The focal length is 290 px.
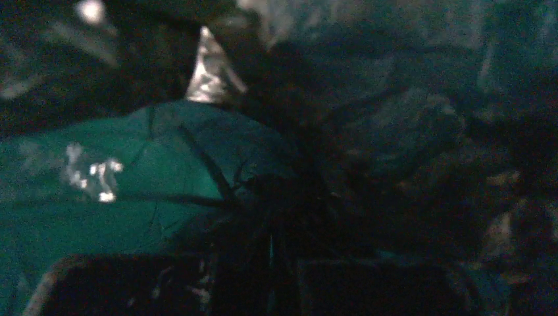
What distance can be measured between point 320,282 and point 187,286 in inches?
0.58

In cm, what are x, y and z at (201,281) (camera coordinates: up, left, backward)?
(-1.4, 0.9, -3.2)

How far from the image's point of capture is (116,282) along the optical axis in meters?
0.031

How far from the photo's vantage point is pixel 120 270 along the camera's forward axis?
32 millimetres

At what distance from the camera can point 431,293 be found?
0.101 ft

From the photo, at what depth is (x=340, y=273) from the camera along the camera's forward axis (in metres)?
0.032

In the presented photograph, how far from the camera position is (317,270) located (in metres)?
0.033

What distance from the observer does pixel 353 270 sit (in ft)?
0.106

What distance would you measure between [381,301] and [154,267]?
26 millimetres

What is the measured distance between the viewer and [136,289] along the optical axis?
31mm

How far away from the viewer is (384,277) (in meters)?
0.032

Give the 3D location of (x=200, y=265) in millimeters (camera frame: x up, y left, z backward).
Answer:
(-12, 9, -33)

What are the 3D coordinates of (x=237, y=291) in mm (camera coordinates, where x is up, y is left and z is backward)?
(-22, 7, -47)

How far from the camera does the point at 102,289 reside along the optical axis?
3.1 cm
